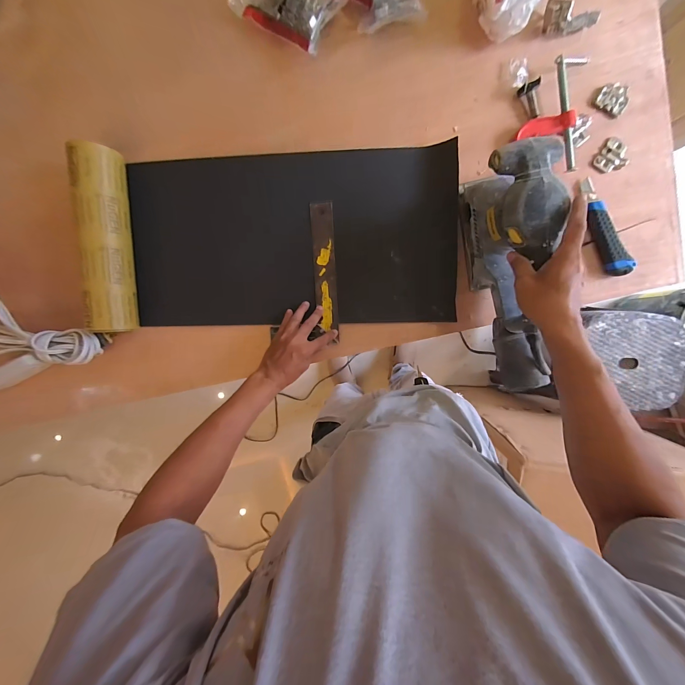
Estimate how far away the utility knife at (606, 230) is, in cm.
49.0
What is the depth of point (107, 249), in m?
0.474
